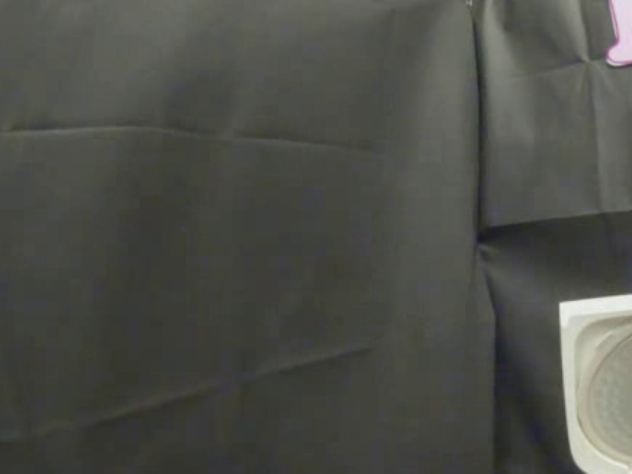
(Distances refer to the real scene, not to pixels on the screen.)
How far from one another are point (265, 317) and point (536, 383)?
25.58 inches

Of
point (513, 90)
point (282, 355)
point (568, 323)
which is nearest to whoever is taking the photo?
point (568, 323)

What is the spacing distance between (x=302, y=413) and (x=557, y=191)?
2.488 ft

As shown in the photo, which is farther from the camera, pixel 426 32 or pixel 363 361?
pixel 426 32

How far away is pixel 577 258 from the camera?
2.865ft

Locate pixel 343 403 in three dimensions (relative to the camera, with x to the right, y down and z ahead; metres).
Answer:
(0.034, 0.342, 0.815)

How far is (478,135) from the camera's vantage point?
3.709ft

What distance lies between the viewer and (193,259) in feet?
2.453

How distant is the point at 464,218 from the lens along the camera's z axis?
1.053 m

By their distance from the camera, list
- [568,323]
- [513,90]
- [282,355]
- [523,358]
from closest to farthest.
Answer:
1. [568,323]
2. [282,355]
3. [523,358]
4. [513,90]

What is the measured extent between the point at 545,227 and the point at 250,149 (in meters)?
0.661

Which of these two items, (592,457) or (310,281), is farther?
(310,281)

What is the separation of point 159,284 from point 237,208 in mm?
195

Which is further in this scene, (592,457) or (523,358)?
(523,358)

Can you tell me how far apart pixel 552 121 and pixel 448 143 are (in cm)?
25.9

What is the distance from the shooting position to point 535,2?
3.537ft

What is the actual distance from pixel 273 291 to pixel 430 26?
2.837ft

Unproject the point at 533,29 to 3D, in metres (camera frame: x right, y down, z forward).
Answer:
(0.512, -0.669, 1.065)

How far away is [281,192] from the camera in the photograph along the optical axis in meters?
0.847

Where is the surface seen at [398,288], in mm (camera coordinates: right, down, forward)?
(169, 119, 932)

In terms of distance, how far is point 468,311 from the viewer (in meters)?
1.003

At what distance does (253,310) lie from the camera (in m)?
0.781

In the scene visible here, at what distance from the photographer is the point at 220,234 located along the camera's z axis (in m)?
0.776
